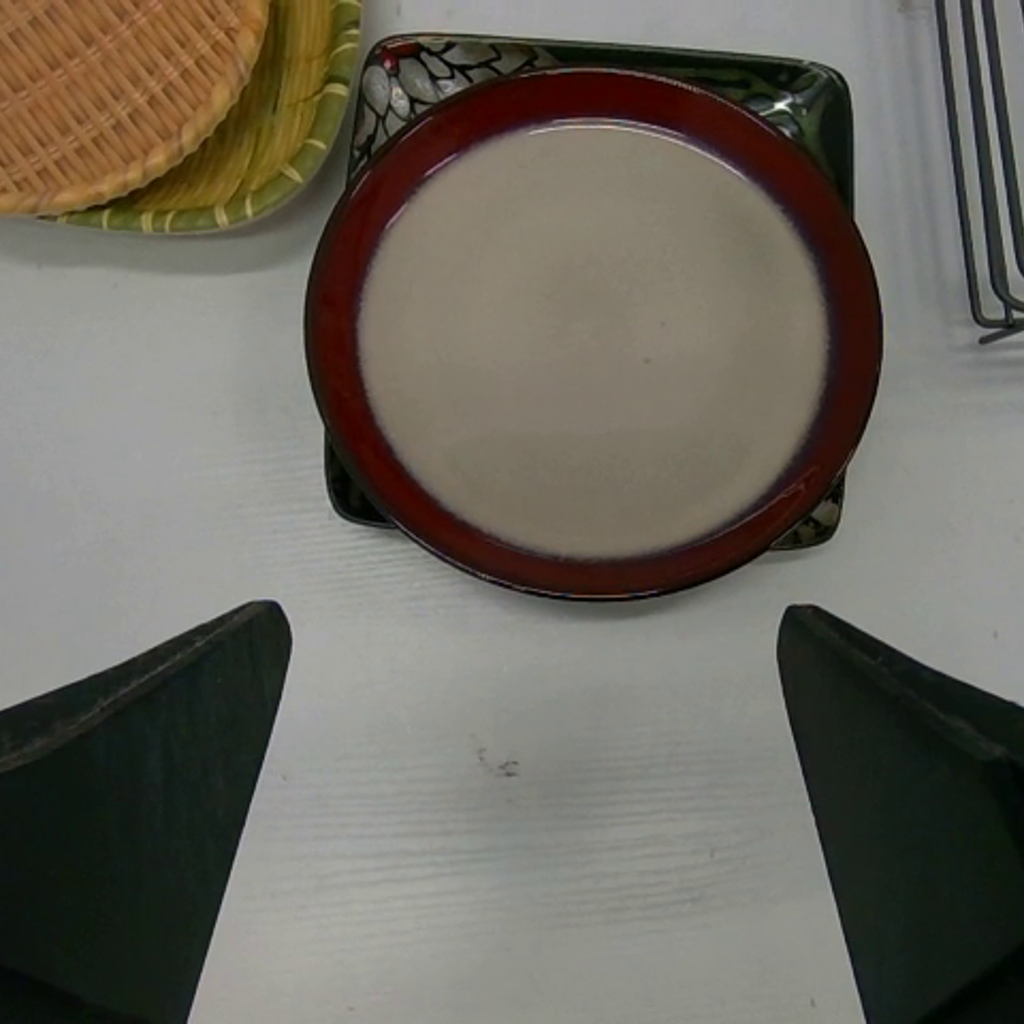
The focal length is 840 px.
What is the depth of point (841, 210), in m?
0.300
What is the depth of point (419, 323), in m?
0.302
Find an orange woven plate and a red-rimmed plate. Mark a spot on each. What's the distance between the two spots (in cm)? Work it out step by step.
Orange woven plate: at (28, 105), depth ≈ 30.5 cm
Red-rimmed plate: at (579, 254), depth ≈ 31.0 cm
Offset in the image plane ≈ 21.1 cm
Depth offset = 31.0 - 30.5 = 0.5 cm
Distance = √(offset in the image plane² + depth offset²) = √(21.1² + 0.5²) = 21.1 cm
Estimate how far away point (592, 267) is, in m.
0.310
